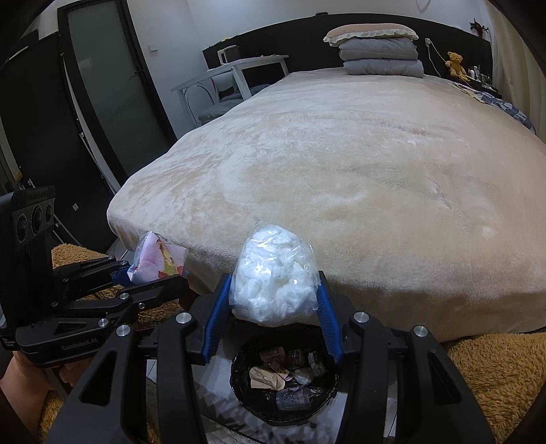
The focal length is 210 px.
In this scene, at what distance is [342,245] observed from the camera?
192 mm

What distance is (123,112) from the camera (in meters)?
1.136

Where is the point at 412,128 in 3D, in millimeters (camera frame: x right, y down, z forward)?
(264, -182, 292)

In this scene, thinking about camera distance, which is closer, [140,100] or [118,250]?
[118,250]

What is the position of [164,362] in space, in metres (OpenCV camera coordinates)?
(-0.035, 0.045, 0.052)

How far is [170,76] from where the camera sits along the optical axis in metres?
1.410

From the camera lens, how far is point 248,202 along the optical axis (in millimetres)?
261

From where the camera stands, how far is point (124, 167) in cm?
126.8

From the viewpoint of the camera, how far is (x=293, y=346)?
0.498m

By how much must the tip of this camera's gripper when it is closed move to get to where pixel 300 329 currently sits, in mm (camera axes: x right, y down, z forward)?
(74, 216, 341)

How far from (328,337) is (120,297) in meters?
0.122

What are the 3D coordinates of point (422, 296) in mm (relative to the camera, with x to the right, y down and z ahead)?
(144, 66, 152)

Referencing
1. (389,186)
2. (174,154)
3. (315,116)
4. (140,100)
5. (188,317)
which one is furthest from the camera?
(140,100)

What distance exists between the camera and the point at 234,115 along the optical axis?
0.604m

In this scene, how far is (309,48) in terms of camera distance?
54.32 inches

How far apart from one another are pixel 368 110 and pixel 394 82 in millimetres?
572

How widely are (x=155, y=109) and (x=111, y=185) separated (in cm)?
79.2

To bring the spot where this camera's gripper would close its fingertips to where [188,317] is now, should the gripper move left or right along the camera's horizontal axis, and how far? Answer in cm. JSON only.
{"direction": "left", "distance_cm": 3.5}

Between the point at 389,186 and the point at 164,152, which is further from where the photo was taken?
the point at 164,152

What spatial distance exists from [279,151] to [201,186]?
14.2 cm

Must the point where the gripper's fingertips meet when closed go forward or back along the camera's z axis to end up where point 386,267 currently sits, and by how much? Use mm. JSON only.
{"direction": "forward", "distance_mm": 39}

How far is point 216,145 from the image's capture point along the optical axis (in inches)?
17.18

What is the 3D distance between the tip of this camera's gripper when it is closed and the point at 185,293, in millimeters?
66

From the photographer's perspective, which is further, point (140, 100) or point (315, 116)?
point (140, 100)

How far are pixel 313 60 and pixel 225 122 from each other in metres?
1.643

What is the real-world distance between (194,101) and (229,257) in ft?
5.998

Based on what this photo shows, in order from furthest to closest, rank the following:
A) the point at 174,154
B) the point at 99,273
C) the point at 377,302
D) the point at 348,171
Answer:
the point at 174,154
the point at 348,171
the point at 377,302
the point at 99,273
